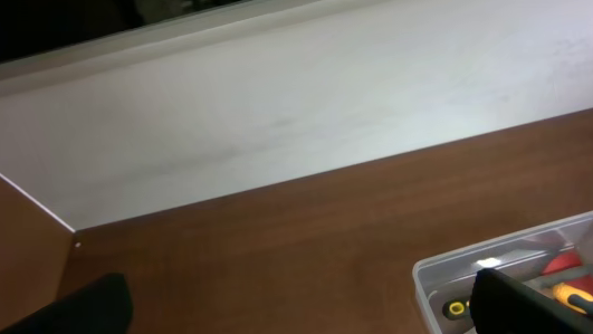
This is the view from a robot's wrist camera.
How far does the camera sit from point 189,30? Reply in plain English. Answer: The image puts point 189,30 at a depth of 0.529 m.
How far does the camera sit from point 514,7? Reply in plain English. Answer: The image puts point 514,7 at a depth of 0.562 m.
How far does the camera sit from point 127,142? Reply in plain English. Answer: The image puts point 127,142 at a depth of 0.661 m.
How far does the camera sit from point 296,99? Reply in plain English. Answer: The image puts point 296,99 at a depth of 0.644 m.
How far does the camera sit from point 518,201? Reply in plain English. Answer: The image puts point 518,201 at a depth of 0.677 m.
How far does the camera sit from point 357,120? Reply in plain English. Answer: The image puts point 357,120 at a depth of 0.703 m.
Next, the distance between point 296,99 and point 514,7. Reply in plain English. Answer: Taking depth into account, point 296,99 and point 514,7 are 0.381 m apart.
what depth is point 92,163 at
Reply in plain English. Answer: The z-distance from the camera to point 92,163 is 0.686 m.
